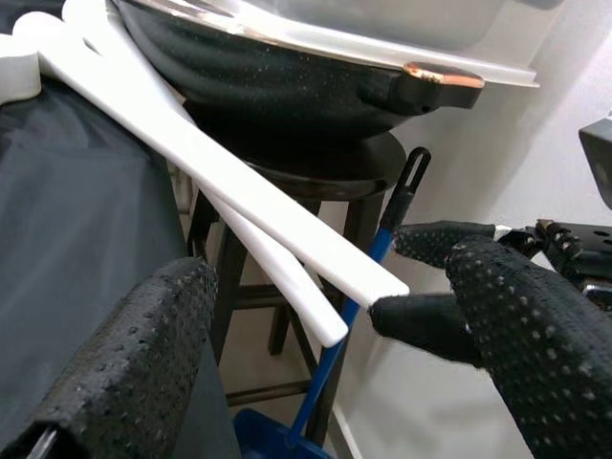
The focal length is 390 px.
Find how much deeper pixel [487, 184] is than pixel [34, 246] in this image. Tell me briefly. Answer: Just about 31.7 cm.
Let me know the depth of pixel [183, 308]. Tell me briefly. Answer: Maybe 7.8 cm.
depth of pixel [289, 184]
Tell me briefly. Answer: Looks like 39.9 cm.
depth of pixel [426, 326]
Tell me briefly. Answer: Maybe 16.7 cm.
